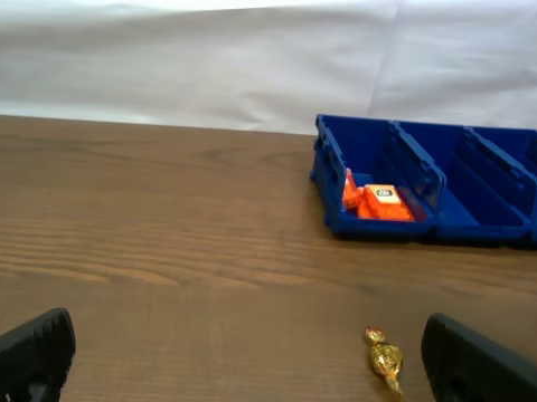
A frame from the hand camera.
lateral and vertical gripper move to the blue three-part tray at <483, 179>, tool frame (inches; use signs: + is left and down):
(-10.4, 3.6)
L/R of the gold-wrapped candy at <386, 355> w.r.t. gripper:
right
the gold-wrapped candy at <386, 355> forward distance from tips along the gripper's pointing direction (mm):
123
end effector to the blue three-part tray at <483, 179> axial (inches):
13.3
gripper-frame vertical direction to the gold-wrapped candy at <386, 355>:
down
